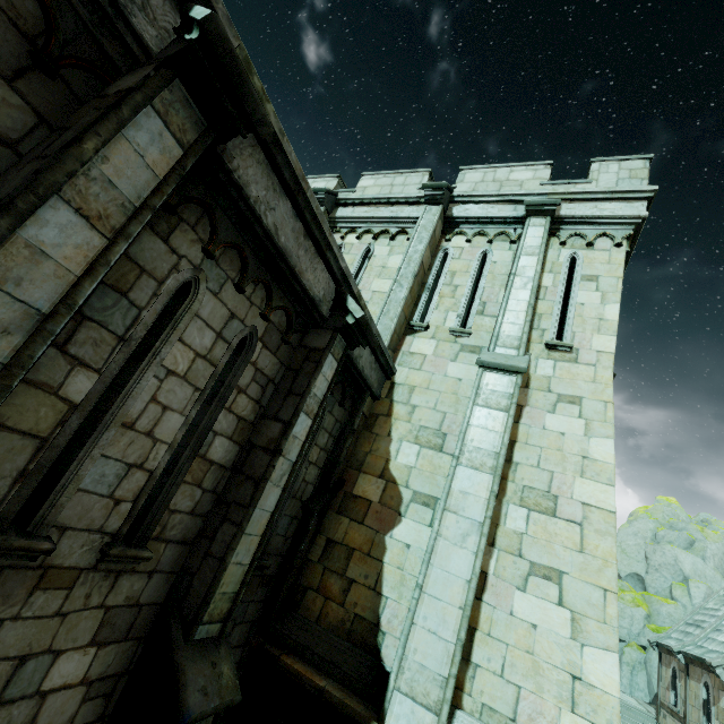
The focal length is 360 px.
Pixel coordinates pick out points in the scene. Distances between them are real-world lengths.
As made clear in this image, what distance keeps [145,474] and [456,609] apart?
168 inches

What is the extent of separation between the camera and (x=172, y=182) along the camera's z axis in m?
2.66

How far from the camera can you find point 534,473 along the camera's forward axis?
5.99m

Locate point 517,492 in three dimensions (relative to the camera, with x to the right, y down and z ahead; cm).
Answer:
(253, 213, 590)

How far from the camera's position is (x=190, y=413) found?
375 centimetres

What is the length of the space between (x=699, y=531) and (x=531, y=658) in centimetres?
4015

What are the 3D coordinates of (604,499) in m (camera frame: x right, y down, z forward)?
(3.69, 2.09, 5.51)

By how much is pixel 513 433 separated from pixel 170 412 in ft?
17.9

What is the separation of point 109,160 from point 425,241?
7.47 meters

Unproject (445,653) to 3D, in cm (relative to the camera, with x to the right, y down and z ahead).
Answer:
(107, 373, 464)

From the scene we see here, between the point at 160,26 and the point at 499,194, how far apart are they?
8430mm

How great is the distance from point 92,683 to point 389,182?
12.0 metres

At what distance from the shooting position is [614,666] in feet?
14.8

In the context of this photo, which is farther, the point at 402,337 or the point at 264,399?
the point at 402,337

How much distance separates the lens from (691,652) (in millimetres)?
18844

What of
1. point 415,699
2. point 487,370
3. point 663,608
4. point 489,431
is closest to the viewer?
point 415,699

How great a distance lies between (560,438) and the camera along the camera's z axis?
6184mm

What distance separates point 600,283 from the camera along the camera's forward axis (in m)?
7.54

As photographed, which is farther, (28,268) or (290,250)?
(290,250)

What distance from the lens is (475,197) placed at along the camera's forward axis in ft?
31.2

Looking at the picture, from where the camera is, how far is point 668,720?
20.4m

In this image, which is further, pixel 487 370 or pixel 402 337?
pixel 402 337

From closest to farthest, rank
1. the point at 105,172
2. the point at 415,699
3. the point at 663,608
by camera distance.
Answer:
1. the point at 105,172
2. the point at 415,699
3. the point at 663,608
